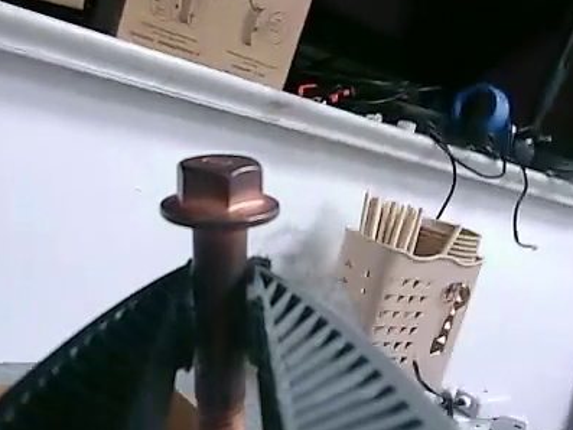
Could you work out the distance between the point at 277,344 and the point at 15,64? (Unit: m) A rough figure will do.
0.45
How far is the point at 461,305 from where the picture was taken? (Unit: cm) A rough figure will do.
73
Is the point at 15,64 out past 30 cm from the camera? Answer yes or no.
yes
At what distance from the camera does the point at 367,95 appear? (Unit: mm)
855
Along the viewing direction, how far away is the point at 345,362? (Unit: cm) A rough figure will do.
10
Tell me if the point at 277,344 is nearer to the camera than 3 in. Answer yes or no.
no
